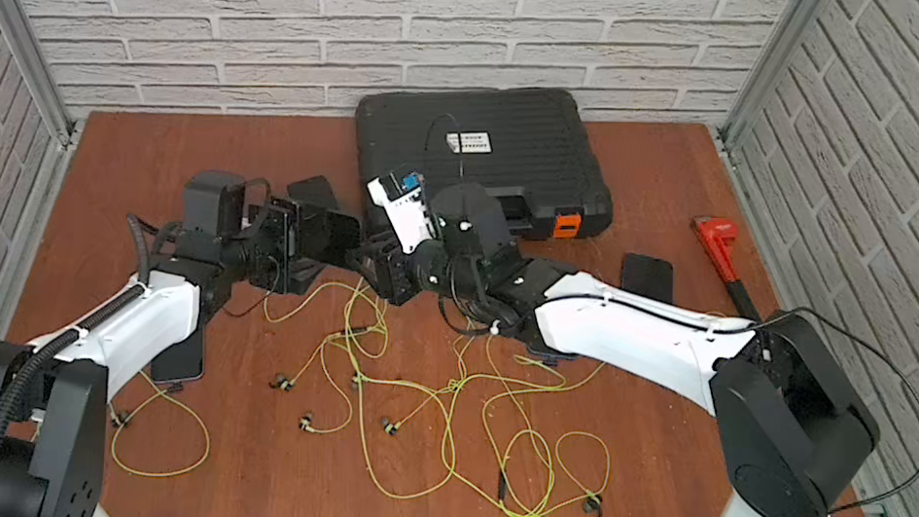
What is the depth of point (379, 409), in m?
0.921
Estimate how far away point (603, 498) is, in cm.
84.6
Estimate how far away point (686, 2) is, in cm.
108.3
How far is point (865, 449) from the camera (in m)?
0.498
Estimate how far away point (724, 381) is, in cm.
48.2
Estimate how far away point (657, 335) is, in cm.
54.7
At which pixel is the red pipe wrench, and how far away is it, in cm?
(718, 233), 107.7 cm
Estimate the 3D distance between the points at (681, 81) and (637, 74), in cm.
7.7
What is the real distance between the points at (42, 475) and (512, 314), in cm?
40.8
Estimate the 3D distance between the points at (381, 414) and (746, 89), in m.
0.826
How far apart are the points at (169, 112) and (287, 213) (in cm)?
50.1
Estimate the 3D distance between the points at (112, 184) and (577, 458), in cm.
81.4
